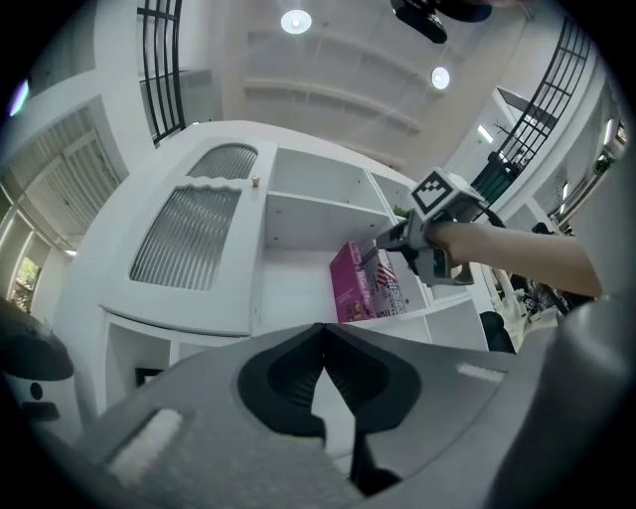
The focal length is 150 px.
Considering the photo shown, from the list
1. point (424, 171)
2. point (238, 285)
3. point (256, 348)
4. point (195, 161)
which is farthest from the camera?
point (424, 171)

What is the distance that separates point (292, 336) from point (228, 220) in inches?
10.76

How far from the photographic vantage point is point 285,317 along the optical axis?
0.439 metres

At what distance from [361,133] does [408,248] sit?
4395 millimetres

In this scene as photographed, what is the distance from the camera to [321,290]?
51.9 cm

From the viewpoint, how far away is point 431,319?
0.534 m

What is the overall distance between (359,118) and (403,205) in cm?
376.2

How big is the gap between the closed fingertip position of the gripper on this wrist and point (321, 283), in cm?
42.8

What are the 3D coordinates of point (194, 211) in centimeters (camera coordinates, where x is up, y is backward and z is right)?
(8.6, -25.8, -26.6)

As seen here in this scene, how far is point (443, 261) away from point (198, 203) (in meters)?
0.470

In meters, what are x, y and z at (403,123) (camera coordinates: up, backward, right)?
(3.340, -2.892, 2.180)

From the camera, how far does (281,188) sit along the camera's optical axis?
671mm

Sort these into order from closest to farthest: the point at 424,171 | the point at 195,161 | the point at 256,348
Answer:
the point at 256,348 < the point at 195,161 < the point at 424,171

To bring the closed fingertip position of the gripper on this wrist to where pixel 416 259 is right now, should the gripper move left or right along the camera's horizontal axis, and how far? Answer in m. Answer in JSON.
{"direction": "right", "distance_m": 0.146}

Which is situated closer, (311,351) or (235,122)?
(311,351)

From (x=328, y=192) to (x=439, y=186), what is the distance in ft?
1.977

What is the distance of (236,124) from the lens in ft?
4.963

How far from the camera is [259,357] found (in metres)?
0.062

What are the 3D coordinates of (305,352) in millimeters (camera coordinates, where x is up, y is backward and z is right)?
(-62, -82, -9)

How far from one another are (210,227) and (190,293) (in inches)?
5.25

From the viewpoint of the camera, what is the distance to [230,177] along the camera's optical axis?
334 millimetres

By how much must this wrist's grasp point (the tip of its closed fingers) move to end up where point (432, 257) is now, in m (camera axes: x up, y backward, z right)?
(0.045, -0.078, 0.155)

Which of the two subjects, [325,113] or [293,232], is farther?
[325,113]

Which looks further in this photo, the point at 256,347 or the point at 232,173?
the point at 232,173

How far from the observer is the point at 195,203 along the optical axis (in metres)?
0.268

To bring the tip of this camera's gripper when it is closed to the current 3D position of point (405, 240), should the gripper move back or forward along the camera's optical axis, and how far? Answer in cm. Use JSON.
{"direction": "forward", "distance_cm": 11.2}

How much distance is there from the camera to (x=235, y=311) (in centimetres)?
19.0
